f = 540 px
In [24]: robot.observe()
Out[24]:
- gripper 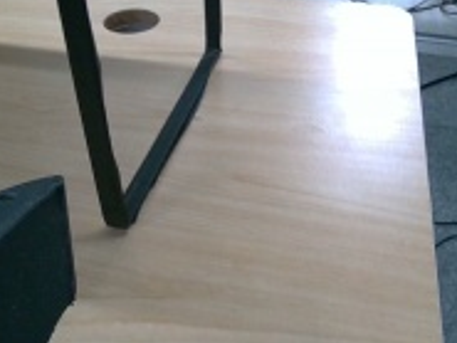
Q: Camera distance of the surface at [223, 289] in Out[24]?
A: Looks like 10.4 inches.
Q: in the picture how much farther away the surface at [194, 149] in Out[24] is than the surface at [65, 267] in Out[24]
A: Looks like 9.9 inches.
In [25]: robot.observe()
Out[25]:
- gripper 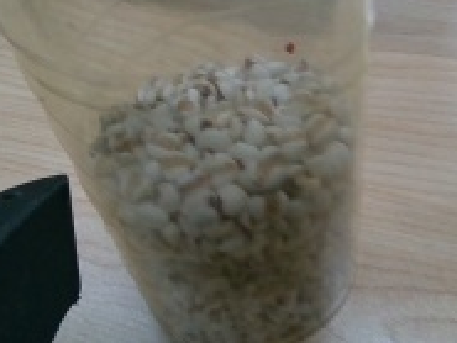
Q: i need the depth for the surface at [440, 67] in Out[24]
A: Around 63.1 inches.
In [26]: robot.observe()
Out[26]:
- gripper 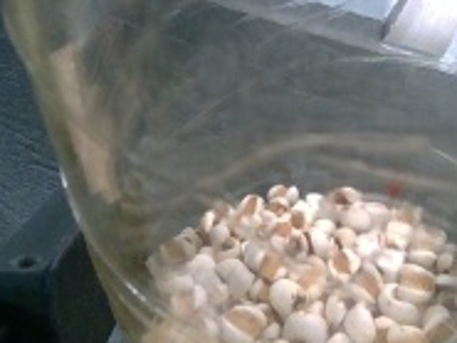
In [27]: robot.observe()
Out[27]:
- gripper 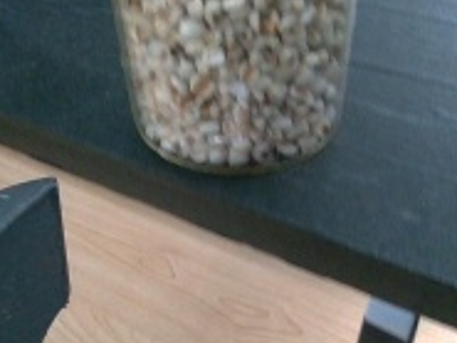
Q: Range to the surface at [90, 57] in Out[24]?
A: Depth: 9.0 inches.
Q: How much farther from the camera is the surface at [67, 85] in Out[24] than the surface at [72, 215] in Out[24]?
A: 4.0 inches farther.
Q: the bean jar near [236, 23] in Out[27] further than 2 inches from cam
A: Yes
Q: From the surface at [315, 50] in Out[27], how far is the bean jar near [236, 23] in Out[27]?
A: I'd say 0.8 inches.
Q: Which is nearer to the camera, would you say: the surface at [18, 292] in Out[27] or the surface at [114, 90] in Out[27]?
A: The surface at [18, 292] in Out[27] is the nearer one.
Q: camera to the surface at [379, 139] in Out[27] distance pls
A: I'd estimate 6.2 inches.
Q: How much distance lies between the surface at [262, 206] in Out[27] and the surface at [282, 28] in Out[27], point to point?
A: I get 1.8 inches.
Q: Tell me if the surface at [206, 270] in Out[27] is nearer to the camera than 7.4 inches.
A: No
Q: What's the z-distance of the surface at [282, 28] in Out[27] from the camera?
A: It's about 4.9 inches away.
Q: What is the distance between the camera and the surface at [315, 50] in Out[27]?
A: 5.1 inches or so.
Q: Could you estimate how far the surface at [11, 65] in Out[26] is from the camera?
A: Somewhere near 9.5 inches.
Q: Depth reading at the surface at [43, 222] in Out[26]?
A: Around 3.3 inches.
